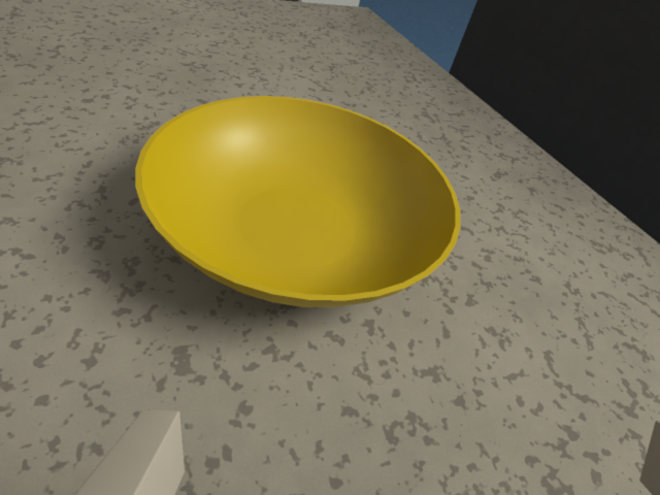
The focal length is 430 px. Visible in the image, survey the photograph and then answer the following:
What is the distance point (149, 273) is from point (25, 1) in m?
0.399

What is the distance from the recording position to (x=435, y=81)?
499 millimetres

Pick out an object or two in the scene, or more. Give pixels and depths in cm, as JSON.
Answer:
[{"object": "bowl", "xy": [297, 200], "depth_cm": 29.0}]

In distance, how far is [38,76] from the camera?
34.3 cm

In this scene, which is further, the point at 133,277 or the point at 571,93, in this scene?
the point at 571,93

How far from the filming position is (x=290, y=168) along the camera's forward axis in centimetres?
30.8

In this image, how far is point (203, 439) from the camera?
176 millimetres

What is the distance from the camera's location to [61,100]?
0.326 metres

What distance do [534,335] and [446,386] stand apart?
0.242 ft

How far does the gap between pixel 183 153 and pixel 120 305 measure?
0.336 ft

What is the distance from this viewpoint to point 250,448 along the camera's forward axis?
6.98 inches

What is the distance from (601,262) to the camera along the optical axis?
1.034 feet

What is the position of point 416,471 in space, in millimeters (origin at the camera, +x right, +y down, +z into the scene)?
(37, 97, 184)

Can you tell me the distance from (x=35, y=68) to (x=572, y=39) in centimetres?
65.7

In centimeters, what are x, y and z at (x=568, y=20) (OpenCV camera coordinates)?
(34.0, -32.4, 60.6)

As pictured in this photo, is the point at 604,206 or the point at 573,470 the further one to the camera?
the point at 604,206

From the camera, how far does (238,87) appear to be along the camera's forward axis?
39.6cm

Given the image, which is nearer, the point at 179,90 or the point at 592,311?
the point at 592,311
